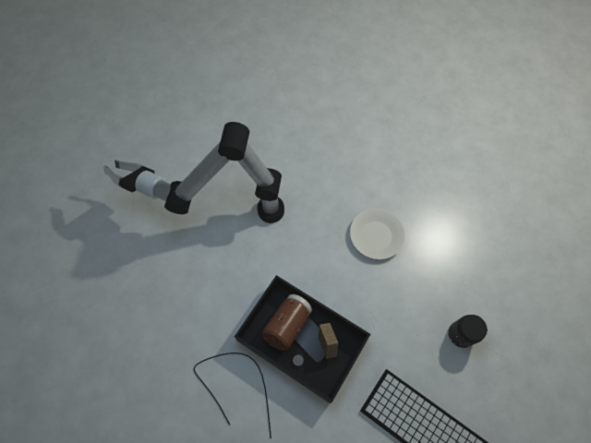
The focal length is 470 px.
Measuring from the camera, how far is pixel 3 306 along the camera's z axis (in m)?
1.330

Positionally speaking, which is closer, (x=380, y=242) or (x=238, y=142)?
(x=238, y=142)

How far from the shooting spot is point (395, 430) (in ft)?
3.914

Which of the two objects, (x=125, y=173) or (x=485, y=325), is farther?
(x=125, y=173)

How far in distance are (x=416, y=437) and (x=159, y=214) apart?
96.3 centimetres

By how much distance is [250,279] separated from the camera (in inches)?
53.82

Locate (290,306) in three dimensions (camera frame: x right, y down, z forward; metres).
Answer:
(-0.013, 0.226, 1.238)

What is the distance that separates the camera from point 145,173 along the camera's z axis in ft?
4.176

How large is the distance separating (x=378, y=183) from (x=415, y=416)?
69.2cm

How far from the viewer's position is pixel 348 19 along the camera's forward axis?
1.775 metres

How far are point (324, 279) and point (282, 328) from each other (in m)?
0.233

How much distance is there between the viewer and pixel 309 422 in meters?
1.215

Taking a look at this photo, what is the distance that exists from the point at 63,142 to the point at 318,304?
100.3 centimetres

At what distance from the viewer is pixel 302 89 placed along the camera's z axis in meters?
1.642

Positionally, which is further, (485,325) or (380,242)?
(380,242)

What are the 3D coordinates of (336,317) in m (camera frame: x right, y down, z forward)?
(0.111, 0.259, 1.268)

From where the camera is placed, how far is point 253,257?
1393 millimetres

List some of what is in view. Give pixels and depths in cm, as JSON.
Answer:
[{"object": "jar", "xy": [467, 330], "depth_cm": 120.9}, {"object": "plate", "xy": [377, 233], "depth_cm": 142.2}, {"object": "box", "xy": [328, 341], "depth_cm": 121.2}]
